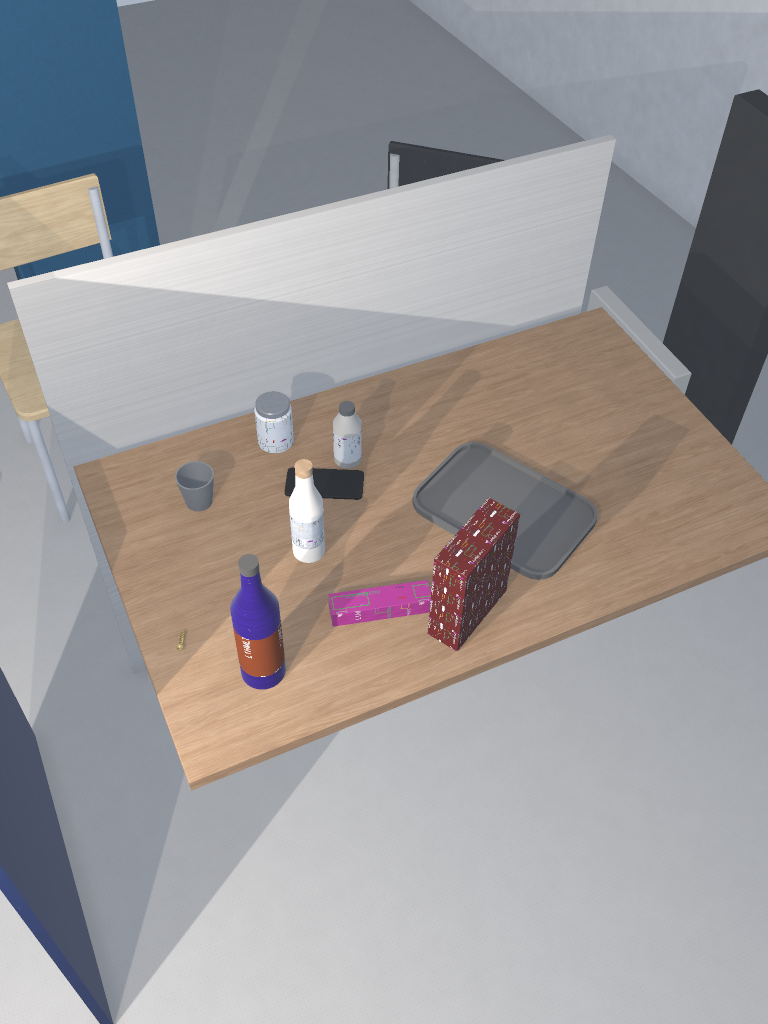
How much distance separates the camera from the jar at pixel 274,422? 1.99 m
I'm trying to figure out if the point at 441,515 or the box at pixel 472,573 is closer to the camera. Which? the box at pixel 472,573
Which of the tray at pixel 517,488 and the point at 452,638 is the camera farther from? the tray at pixel 517,488
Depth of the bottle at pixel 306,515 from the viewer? 1.78 m
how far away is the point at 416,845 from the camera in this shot 2.47 m
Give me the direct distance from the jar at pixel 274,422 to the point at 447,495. 0.37 m
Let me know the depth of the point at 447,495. 1.99 m
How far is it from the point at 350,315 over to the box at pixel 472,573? 0.80 m
